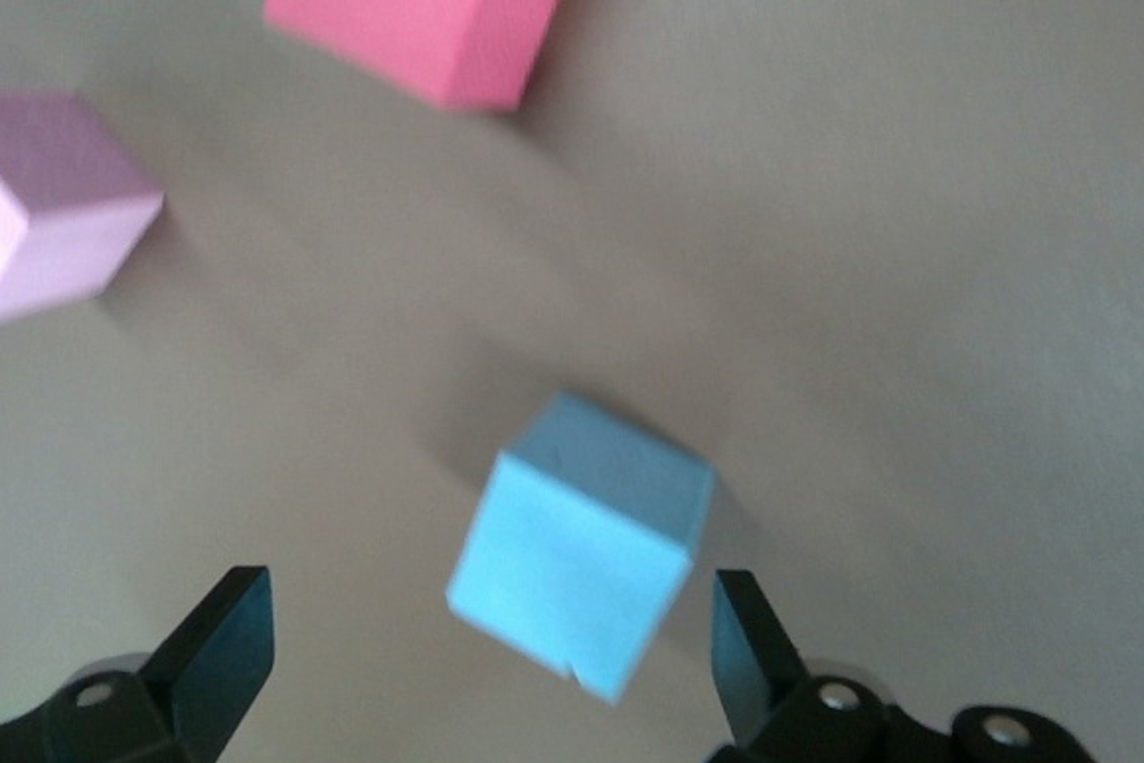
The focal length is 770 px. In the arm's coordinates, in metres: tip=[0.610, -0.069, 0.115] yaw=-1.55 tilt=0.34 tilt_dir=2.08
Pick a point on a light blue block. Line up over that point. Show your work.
Light blue block: at (579, 552)
Where the gripper would land: (577, 472)
Offset right in the image ≈ 0.004 m
Offset up in the image ≈ -0.021 m
Image right, in the arm's axes = (cos(yaw), sin(yaw)) = (cos(-1.55), sin(-1.55)) = (0.021, -1.000)
Image up, in the arm's axes = (-sin(yaw), cos(yaw)) = (1.000, 0.021)
Move = offset right × image right + offset up × image up = 0.004 × (0.021, -1.000) + (-0.021) × (1.000, 0.021) = (-0.021, -0.004) m
Goal = tip + move = (0.610, -0.069) + (-0.021, -0.004) = (0.589, -0.073) m
Length of the move = √((-0.021)² + (-0.004)²) = 0.021 m
Lined up before moving (within 0.02 m)? 0.021 ≥ 0.02, so no
